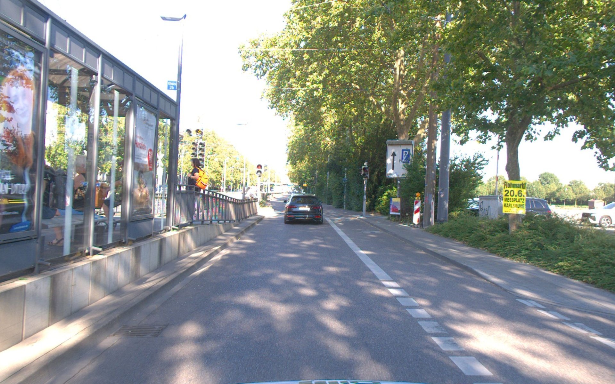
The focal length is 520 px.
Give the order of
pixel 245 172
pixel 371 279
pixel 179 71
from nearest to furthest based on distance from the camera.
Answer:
pixel 371 279 → pixel 179 71 → pixel 245 172

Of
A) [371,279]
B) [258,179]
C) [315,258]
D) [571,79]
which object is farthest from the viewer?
[258,179]

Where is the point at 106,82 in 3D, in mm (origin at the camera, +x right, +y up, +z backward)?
(-2770, 1372, -6957)

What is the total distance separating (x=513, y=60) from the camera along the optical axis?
11860 mm

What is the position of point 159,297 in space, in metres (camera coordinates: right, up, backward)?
(-2.22, -1.50, -7.46)

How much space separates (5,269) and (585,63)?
10647 millimetres

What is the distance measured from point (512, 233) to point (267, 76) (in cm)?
1899

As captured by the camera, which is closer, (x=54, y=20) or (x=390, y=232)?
(x=54, y=20)

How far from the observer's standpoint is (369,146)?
1523 inches

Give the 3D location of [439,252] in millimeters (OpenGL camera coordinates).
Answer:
(3317, -1590, -13465)

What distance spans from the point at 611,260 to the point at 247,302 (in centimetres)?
703

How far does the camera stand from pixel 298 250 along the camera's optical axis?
47.3 ft

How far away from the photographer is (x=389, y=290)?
8590 mm

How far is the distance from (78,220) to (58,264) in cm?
105

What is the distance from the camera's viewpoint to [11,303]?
4491mm

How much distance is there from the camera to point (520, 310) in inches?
285

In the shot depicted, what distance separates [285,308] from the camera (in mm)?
7243

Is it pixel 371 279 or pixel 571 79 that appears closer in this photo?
pixel 371 279

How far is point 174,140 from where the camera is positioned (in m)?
10.8

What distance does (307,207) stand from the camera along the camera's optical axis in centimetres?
2394

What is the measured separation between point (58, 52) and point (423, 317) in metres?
5.24

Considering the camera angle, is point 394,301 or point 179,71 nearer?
point 394,301

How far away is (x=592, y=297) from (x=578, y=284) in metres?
1.23
